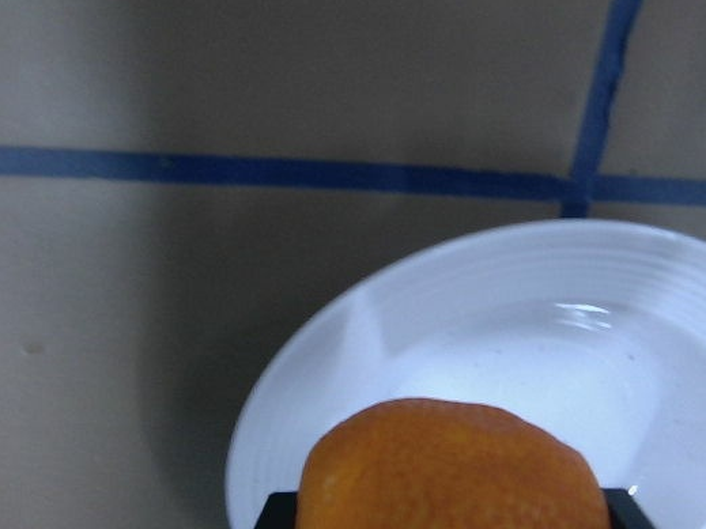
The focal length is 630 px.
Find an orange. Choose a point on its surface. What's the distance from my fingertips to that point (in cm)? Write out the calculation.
Where the fingertips would meet: at (442, 517), depth ≈ 16.0 cm
Orange: at (442, 507), depth ≈ 11.5 cm
Forward = object depth - fingertip depth = 11.5 - 16.0 = -4.5 cm
Right of the fingertips ≈ -0.3 cm
Down from the fingertips ≈ -1.8 cm
Distance = √(forward² + right² + down²) = √((-4.5)² + (-0.3)² + (-1.8)²) = 4.9 cm
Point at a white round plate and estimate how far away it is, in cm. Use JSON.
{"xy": [630, 337], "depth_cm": 21.9}
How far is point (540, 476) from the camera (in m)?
0.124
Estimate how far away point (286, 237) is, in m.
0.205
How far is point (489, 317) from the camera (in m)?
0.212
